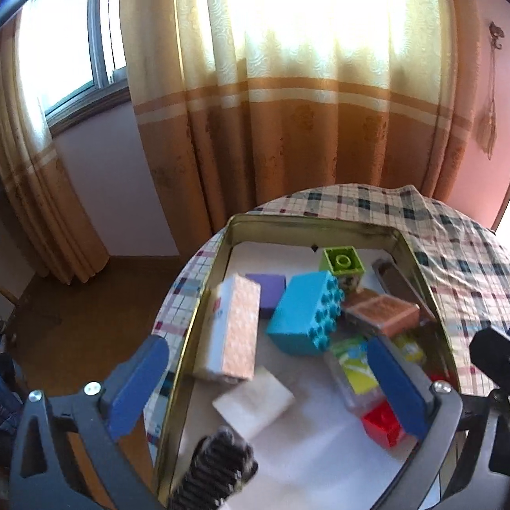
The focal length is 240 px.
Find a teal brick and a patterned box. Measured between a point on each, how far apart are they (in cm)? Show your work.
Teal brick: pixel (305, 314), depth ≈ 16.8 cm
Patterned box: pixel (233, 326), depth ≈ 15.6 cm
Gap in the image plane ≈ 5.1 cm
Depth gap = 16.8 − 15.6 = 1.2 cm
Distance = √(gap in the image plane² + depth gap²) = √(5.1² + 1.2²) = 5.2 cm
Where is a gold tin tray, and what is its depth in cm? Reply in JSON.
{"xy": [211, 283], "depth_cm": 19.8}
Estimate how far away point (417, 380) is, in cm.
6.7
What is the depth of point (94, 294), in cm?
100.0
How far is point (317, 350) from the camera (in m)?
0.164
